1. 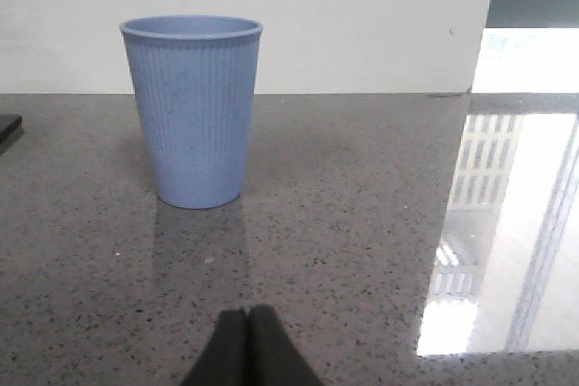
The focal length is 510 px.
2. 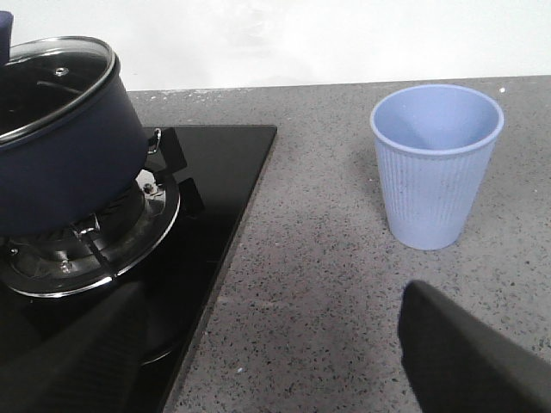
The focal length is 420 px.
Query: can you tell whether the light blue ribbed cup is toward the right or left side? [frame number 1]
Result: Left.
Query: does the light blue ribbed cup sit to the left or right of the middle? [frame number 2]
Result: Right.
